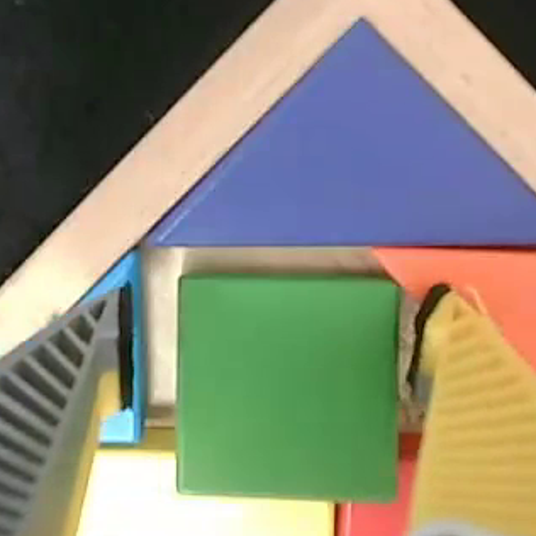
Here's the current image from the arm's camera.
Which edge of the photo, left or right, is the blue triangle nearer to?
right
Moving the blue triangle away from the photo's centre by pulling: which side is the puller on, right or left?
right
